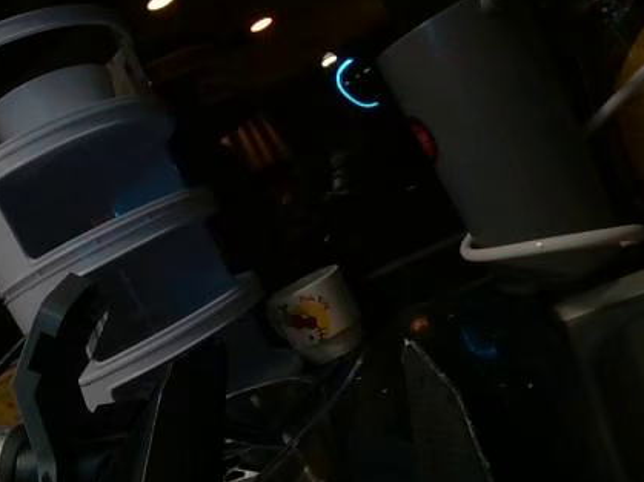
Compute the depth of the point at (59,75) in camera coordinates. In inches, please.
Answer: 22.3 inches.
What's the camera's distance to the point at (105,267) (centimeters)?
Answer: 53.7 centimeters.
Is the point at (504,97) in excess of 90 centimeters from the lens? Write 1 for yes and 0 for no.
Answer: 0
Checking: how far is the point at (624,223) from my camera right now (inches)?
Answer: 21.4 inches.
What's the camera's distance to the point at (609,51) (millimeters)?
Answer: 552 millimeters.
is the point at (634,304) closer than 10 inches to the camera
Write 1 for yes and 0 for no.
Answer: 0
